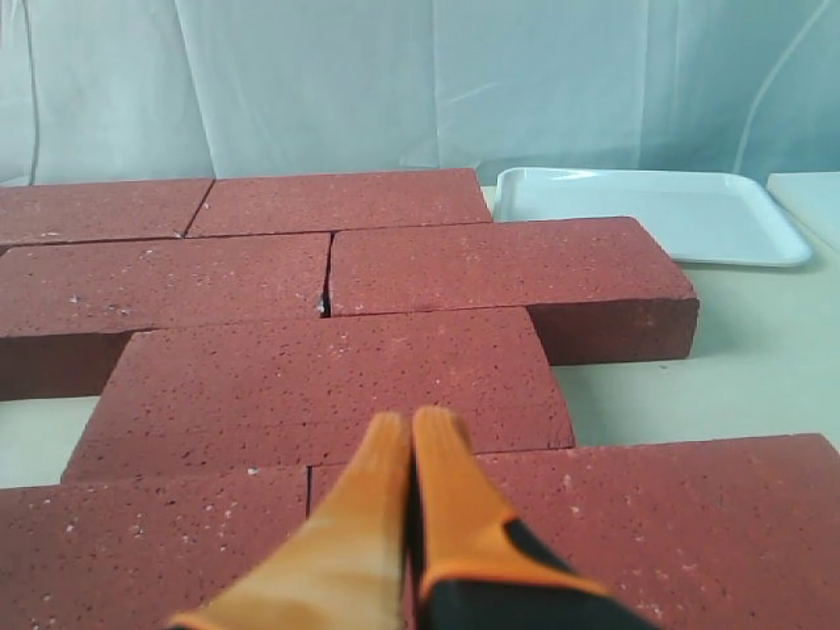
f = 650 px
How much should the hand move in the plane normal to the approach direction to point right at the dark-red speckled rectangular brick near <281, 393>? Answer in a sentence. It's 68 mm left and 97 mm down.
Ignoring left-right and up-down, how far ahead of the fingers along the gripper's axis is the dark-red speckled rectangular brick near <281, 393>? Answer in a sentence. It's 196 mm.
